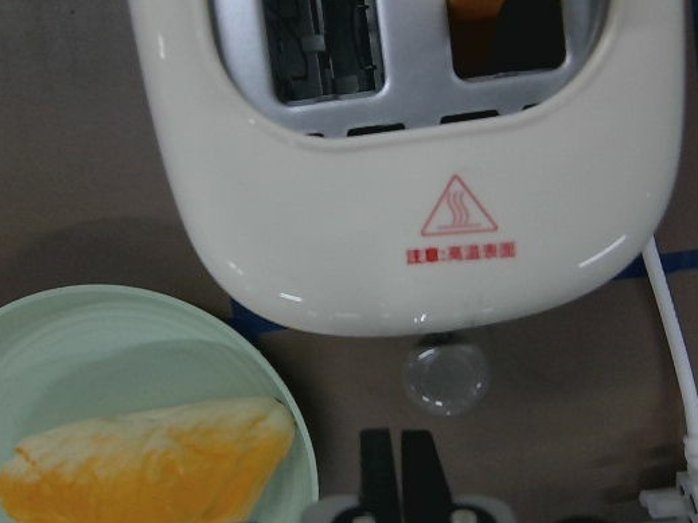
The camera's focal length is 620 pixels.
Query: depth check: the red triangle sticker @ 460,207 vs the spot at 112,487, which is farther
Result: The spot at 112,487 is deeper.
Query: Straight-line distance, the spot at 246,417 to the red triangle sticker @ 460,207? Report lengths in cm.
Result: Roughly 17.9 centimeters.
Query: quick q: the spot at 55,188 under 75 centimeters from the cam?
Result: yes
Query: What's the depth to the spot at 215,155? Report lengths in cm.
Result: It's 14.4 centimeters away.
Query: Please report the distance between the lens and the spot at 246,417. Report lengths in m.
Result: Its depth is about 0.285 meters.
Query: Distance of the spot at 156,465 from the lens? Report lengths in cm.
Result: Looks like 27.2 centimeters.
